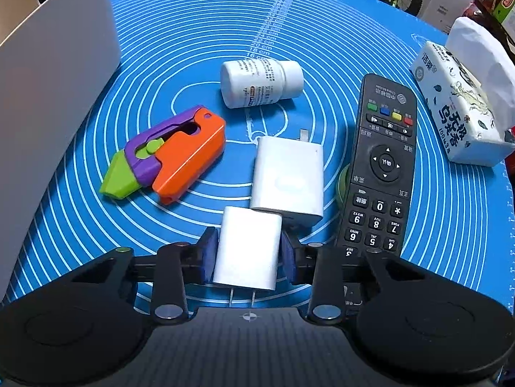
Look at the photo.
Project the centers of the white pill bottle located at (260, 83) and the tissue pack located at (467, 103) onto the image's horizontal axis. Which end of the resulting interval, left or right, comes from the white pill bottle located at (260, 83)?
(a) right (b) left
b

Suppose someone rolled the small white charger located at (247, 248) directly at the tissue pack located at (467, 103). Would it head toward the left or right of the photo?
(a) left (b) right
b

Suppose someone at the camera is told the black remote located at (382, 167) is leftward of the white pill bottle located at (260, 83). Were they told the truth?
(a) no (b) yes
a

Suppose a toy car drives from the bin located at (28, 92) straight to the photo's left side. Does it have to cross the middle of the photo?
(a) no (b) yes
a

